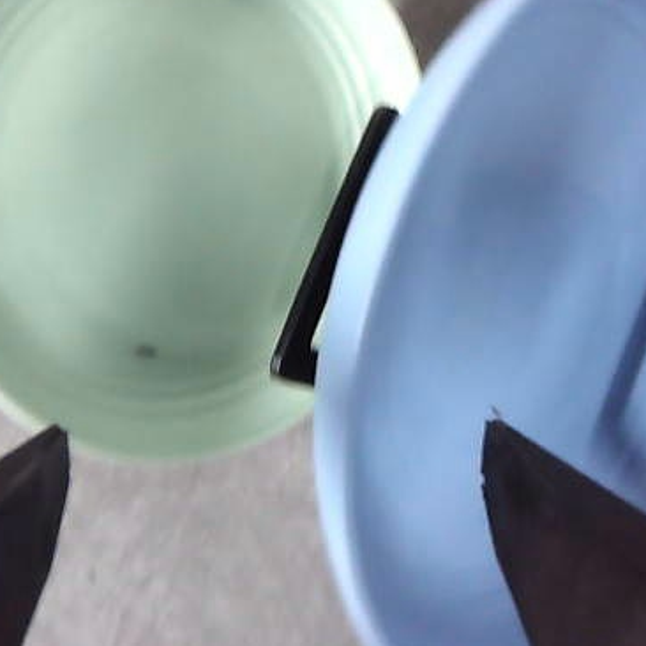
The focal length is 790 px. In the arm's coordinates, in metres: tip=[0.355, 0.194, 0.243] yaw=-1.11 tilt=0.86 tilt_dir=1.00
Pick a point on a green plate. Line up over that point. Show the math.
Green plate: at (154, 83)
Going straight down, the gripper lands at: (362, 465)
Error right in the picture: about -0.099 m
Error up in the picture: about 0.138 m
Picture right, in the arm's axes = (cos(yaw), sin(yaw)) = (cos(-1.11), sin(-1.11)) = (0.445, -0.896)
Picture up, in the arm's axes = (-sin(yaw), cos(yaw)) = (0.896, 0.445)
Move = error right * picture right + error up * picture up = -0.099 * (0.445, -0.896) + 0.138 * (0.896, 0.445) = (0.080, 0.150) m
Target = tip + move = (0.355, 0.194) + (0.080, 0.150) = (0.435, 0.344) m
Length of the move = sqrt(0.080^2 + 0.150^2) = 0.170 m
Lined up already (within 0.02 m)? 0.170 >= 0.02, so no
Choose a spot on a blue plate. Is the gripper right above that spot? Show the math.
Blue plate: at (569, 203)
Going straight down, the gripper lands at: (362, 465)
Error right in the picture: about 0.032 m
Error up in the picture: about 0.073 m
Picture right, in the arm's axes = (cos(yaw), sin(yaw)) = (cos(-1.11), sin(-1.11)) = (0.445, -0.896)
Picture up, in the arm's axes = (-sin(yaw), cos(yaw)) = (0.896, 0.445)
Move = error right * picture right + error up * picture up = 0.032 * (0.445, -0.896) + 0.073 * (0.896, 0.445) = (0.080, 0.004) m
Target = tip + move = (0.355, 0.194) + (0.080, 0.004) = (0.435, 0.198) m
Length of the move = sqrt(0.080^2 + 0.004^2) = 0.080 m
Lined up (within 0.02 m)? 0.080 >= 0.02, so no
